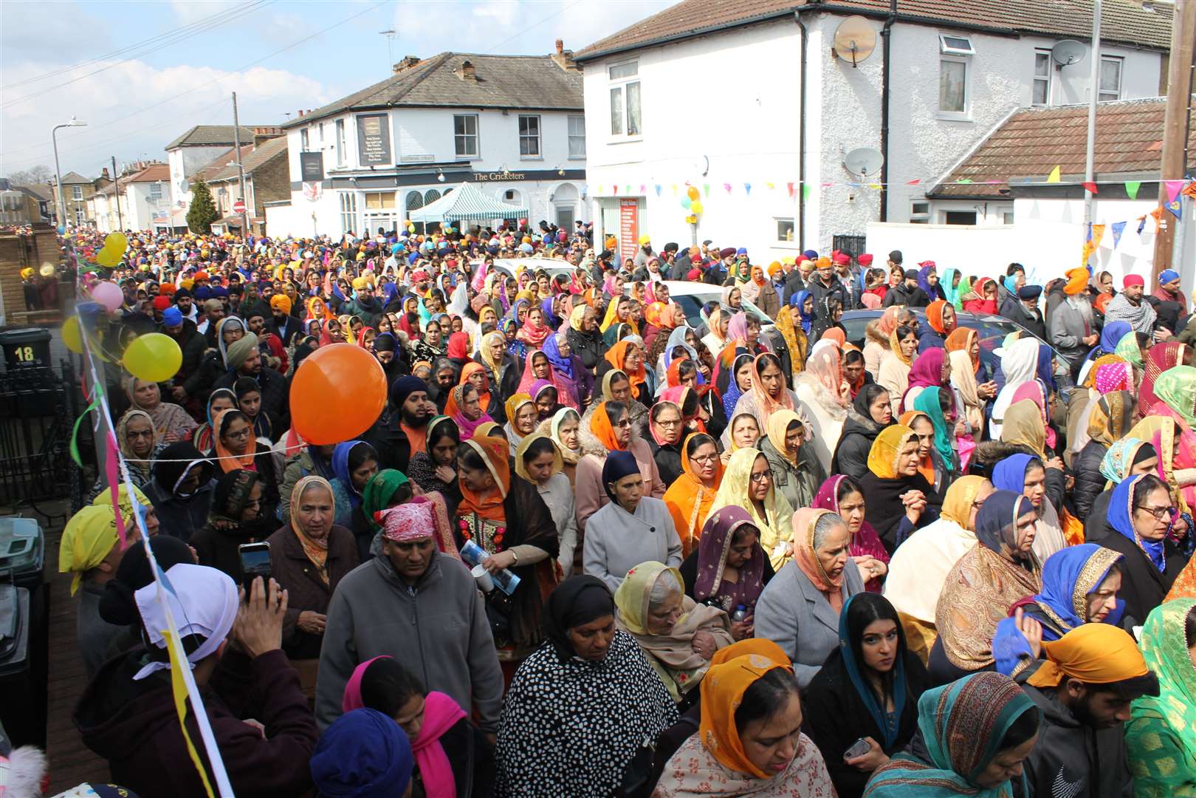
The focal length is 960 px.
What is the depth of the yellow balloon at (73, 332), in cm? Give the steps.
Opposite edges: (71, 315), (77, 353)
Actual size ≈ 31.9 cm
Size in the image = √((77 − 71)² + (353 − 315)²) = 38 px
Depth = focal length × actual size ÷ size in the image = 960 × 31.9 ÷ 38 = 805.9 cm
